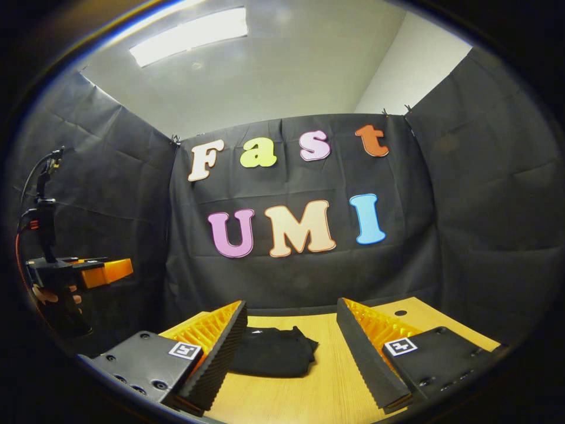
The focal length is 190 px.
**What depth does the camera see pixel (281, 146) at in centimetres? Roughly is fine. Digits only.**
115

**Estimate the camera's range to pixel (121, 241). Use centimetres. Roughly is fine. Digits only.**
70

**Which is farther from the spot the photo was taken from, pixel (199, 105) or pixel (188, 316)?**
pixel (199, 105)

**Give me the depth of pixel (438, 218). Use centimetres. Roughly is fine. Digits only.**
85

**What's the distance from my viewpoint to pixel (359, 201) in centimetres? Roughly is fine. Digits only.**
97

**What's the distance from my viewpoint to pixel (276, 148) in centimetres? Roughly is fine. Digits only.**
115

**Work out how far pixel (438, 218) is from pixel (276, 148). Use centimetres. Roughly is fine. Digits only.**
107

